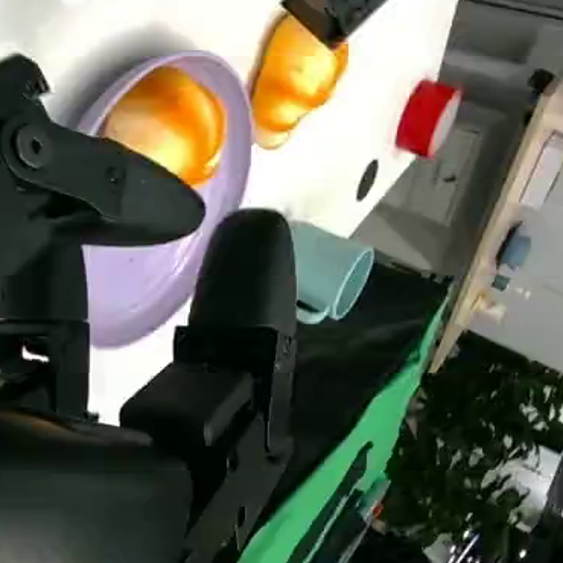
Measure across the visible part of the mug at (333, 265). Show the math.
Real span ~ 7.9 cm
Opposite edges: (332, 235), (337, 318)
Span in pixels = sqrt((337 - 332)**2 + (318 - 235)**2) = 83 px
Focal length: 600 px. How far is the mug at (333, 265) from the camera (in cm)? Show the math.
Distance = focal length * real span / span in pixels = 600 * 7.9 / 83 = 57.1 cm
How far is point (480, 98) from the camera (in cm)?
190.4
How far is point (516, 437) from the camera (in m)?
3.137
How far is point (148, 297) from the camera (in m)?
0.430
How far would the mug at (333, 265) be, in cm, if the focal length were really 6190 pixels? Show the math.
Distance = focal length * real span / span in pixels = 6190 * 7.9 / 83 = 589.2 cm
